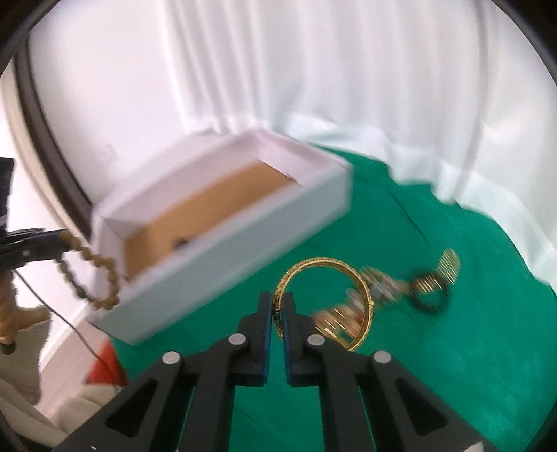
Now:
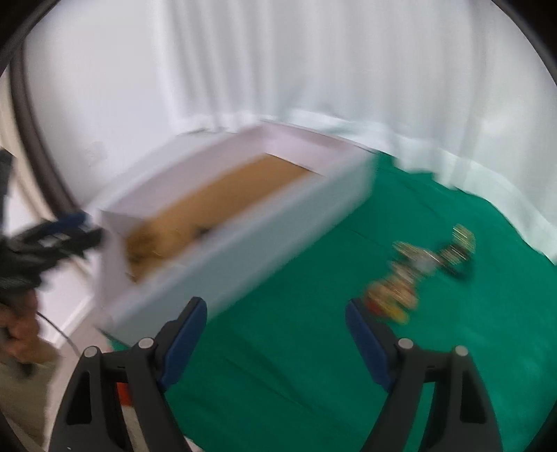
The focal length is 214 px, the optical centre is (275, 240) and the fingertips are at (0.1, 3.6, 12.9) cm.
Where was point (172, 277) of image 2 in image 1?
[150, 282]
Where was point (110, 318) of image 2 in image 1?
[96, 312]
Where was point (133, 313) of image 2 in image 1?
[117, 310]
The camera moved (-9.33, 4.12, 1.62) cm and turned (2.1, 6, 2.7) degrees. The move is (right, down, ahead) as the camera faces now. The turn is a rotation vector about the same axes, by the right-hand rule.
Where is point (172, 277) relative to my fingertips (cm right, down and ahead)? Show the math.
Match in image 1: (150, 282)
Lens distortion: too large to triangulate
Depth by eye: about 19.9 cm
Right of the camera: about -10.6 cm
Down from the camera: about 3.9 cm
Offset = (right, down, depth) - fingertips = (-10.6, 3.9, 19.9) - (0.1, 3.6, 12.9) = (-10.7, 0.3, 7.0) cm
Would closing now pinch that exact spot? no
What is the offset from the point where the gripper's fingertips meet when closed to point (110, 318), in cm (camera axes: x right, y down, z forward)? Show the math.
Match in image 1: (96, 312)
Lens distortion: too large to triangulate
Depth by eye: about 16.6 cm
Right of the camera: about -17.7 cm
Down from the camera: about 8.4 cm
Offset = (right, down, depth) - fingertips = (-17.7, 8.4, 16.6) - (0.1, 3.6, 12.9) = (-17.8, 4.8, 3.7) cm
Would closing now pinch that exact spot? no
